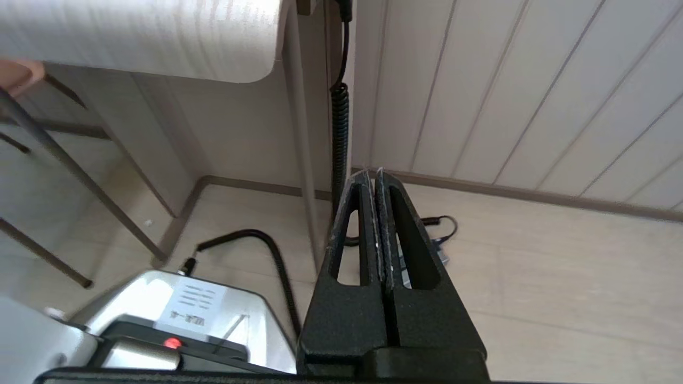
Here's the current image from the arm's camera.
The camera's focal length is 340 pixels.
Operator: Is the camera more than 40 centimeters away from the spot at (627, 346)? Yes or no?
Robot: yes
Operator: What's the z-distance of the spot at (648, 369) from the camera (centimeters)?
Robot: The depth is 82.6 centimeters.
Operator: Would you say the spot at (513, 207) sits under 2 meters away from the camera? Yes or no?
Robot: yes
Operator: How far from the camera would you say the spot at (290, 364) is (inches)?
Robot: Roughly 23.4 inches from the viewpoint.
